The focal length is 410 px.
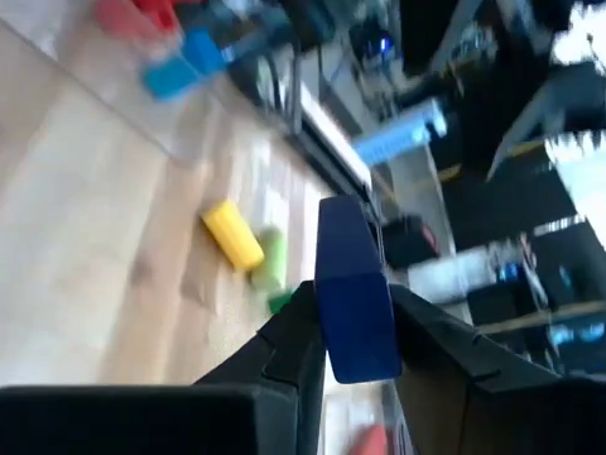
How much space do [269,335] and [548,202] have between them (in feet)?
12.274

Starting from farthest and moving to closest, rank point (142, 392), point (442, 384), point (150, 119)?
point (150, 119)
point (442, 384)
point (142, 392)

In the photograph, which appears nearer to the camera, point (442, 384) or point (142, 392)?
point (142, 392)

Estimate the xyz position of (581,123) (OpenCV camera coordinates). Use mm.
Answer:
(151, -57, 216)

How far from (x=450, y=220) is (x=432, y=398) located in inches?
150.92

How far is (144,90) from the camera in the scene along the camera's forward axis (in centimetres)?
35.9

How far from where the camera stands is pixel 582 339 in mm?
2648

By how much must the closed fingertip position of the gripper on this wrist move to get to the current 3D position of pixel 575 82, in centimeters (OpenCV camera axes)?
(10.9, -8.4, 7.2)

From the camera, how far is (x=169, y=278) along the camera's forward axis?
0.314 m

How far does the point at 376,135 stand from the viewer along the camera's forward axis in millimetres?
2000

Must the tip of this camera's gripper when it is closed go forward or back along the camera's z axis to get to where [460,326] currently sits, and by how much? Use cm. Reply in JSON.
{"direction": "back", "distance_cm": 3.2}

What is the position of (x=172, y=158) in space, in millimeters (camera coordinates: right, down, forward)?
(-113, -60, 361)

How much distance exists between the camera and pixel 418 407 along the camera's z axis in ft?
0.263

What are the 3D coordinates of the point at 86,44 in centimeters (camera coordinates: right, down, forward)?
(-16.6, -14.0, 32.0)

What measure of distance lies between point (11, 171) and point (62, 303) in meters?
0.082

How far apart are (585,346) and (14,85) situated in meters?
3.247

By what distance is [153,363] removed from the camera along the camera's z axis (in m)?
0.277

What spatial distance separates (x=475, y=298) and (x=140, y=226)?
10.489 ft

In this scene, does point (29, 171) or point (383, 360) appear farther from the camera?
point (29, 171)

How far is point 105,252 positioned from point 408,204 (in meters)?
3.653

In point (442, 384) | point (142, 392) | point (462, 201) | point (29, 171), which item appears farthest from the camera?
point (462, 201)

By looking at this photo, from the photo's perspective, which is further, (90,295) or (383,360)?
(90,295)

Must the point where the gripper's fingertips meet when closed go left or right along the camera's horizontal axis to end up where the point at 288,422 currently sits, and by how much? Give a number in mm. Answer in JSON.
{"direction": "left", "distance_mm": 17}

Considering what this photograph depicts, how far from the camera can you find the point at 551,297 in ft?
8.895

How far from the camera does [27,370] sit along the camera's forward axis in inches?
8.41

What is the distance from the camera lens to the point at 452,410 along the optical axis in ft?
0.215

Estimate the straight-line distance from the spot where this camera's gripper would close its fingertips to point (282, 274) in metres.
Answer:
0.292
